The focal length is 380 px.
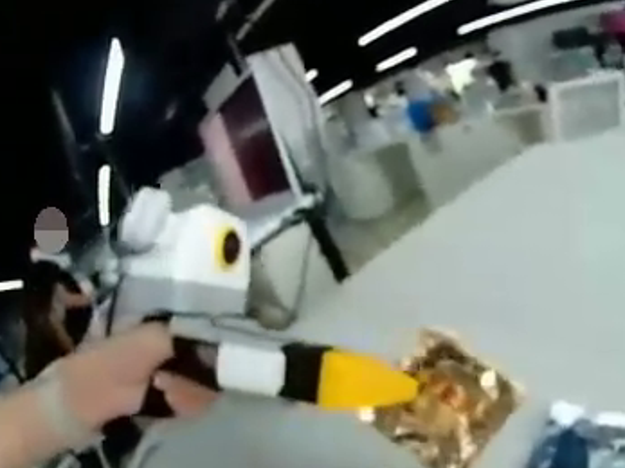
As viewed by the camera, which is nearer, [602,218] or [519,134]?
[602,218]

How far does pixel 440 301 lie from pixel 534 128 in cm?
243.5

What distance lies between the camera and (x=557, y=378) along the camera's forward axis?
21.1 centimetres

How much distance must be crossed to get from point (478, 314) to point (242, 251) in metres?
0.235

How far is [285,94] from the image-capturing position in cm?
436.9

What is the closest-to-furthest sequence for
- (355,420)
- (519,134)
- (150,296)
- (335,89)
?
(150,296) → (355,420) → (519,134) → (335,89)

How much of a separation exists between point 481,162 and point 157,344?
2.790 m

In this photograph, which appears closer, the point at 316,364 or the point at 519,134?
the point at 316,364

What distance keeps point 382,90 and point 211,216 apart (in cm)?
435.9

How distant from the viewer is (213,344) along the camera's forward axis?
180 millimetres

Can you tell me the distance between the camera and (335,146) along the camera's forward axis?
159.79 inches

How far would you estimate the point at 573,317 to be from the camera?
0.259 meters

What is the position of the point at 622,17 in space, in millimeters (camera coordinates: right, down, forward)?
(2527, -2259, 2259)

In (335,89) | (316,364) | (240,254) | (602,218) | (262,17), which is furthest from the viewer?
(335,89)

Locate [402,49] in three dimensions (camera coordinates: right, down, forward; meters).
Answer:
(0.905, -2.240, 4.116)

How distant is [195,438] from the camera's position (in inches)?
15.16

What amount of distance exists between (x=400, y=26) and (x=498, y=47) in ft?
3.783

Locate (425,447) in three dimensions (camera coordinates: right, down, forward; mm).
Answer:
(52, 104, 160)

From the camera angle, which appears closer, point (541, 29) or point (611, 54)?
point (611, 54)

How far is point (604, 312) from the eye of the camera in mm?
244

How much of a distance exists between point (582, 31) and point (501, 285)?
4.038m

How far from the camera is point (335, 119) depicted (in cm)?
435.4

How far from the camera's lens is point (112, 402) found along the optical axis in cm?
20.4
